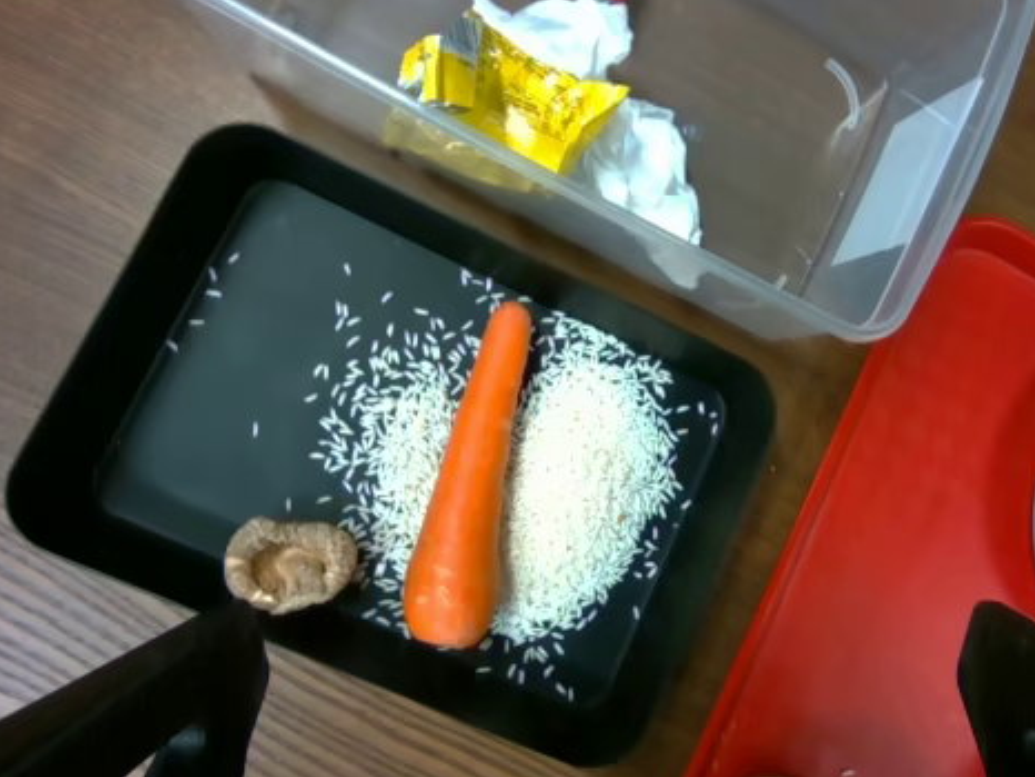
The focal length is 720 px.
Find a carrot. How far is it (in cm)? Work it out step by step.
Location: (451, 578)
Edge pixels: (444, 644), (491, 316)
Size in the image = sqrt((491 - 444)^2 + (644 - 316)^2) = 331 px
Physical size ≈ 14.1 cm
Distance from the camera = focal length * physical size / size in the image = 720 * 14.1 / 331 = 30.7 cm
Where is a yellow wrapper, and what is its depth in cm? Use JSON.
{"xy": [471, 74], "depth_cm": 26.6}
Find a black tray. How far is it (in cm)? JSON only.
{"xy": [145, 471], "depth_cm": 31.3}
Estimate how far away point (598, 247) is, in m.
0.333
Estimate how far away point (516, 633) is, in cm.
33.2
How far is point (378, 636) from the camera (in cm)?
32.0
